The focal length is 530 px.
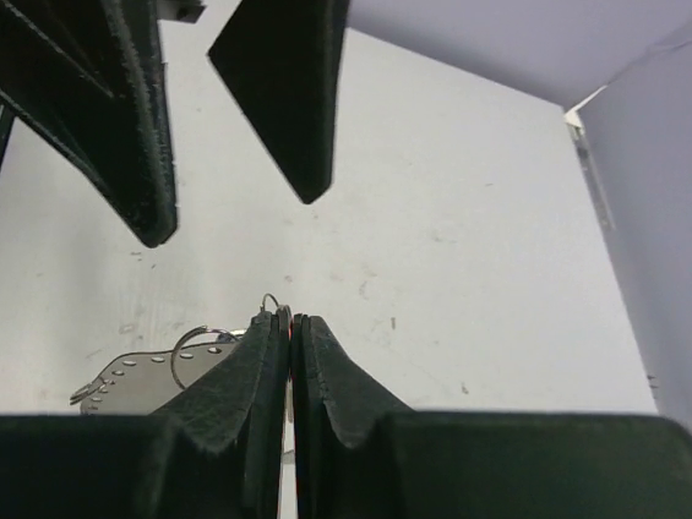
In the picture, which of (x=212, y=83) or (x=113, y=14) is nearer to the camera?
(x=113, y=14)

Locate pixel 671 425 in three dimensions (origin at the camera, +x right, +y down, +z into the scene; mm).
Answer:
(22, 11, 38)

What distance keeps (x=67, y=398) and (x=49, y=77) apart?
0.893 feet

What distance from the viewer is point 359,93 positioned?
0.624 m

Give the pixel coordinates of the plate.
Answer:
(140, 372)

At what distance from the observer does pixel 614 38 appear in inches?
29.35

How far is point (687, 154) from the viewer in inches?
27.83

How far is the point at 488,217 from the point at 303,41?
1.620 feet

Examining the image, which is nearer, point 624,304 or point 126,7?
point 126,7

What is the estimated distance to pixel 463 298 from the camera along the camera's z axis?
56.5 cm

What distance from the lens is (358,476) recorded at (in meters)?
0.047

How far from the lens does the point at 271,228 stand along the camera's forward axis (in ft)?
1.578

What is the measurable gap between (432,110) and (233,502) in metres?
0.665

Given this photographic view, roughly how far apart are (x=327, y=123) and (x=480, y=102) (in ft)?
1.986

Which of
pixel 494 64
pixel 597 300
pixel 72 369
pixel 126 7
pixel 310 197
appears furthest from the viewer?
pixel 494 64

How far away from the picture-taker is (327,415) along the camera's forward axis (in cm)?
8.0

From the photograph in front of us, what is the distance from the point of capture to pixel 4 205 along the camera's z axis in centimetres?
37.1

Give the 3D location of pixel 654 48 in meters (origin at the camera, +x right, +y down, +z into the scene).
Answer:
(0.423, -0.291, 0.765)
